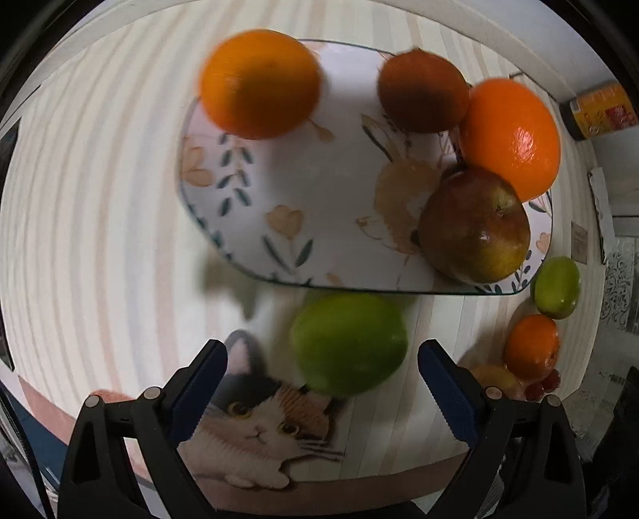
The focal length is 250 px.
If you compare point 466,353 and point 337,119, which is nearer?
point 337,119

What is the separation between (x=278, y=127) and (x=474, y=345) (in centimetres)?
20.2

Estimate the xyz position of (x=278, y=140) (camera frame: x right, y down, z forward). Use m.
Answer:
(-0.025, -0.077, 0.127)

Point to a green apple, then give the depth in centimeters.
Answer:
(347, 343), 10.3 centimeters

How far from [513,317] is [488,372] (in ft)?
0.23

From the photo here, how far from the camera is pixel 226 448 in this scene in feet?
0.48

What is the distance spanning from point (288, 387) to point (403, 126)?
180 mm

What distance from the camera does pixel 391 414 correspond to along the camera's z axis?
0.526 ft

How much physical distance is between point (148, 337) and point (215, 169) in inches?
4.74

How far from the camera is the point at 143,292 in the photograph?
13.2cm

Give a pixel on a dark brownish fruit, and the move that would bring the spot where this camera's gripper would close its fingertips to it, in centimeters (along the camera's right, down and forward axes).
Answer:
[423,92], offset (5.2, -12.6, -3.9)

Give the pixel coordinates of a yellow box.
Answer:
(603, 109)

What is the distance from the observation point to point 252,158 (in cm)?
12.6

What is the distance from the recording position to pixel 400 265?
133 millimetres

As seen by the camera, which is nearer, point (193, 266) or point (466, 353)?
point (193, 266)

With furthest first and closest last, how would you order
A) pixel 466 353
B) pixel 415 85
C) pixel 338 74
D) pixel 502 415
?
1. pixel 466 353
2. pixel 338 74
3. pixel 415 85
4. pixel 502 415

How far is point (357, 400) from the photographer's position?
0.15 metres

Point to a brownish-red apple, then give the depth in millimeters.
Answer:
(475, 225), 92 millimeters

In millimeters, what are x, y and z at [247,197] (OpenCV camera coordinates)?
(-40, -40, 126)

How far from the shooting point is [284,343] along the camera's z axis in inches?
5.74

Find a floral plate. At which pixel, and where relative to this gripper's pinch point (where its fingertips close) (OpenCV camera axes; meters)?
[287, 192], offset (-0.019, -0.079, 0.000)

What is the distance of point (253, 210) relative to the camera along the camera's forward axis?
0.13 metres
